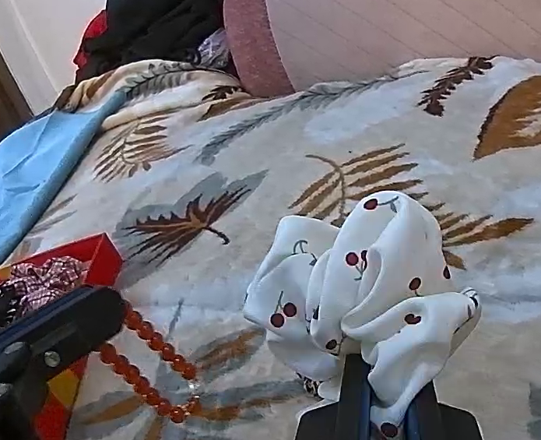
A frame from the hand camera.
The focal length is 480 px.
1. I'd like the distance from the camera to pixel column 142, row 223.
Approximately 42.7cm
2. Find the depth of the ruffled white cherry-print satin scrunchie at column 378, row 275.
Approximately 10.6cm
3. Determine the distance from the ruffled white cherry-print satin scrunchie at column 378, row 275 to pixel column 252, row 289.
Approximately 3.8cm
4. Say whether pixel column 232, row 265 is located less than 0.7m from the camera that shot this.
Yes
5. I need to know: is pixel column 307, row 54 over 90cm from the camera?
No
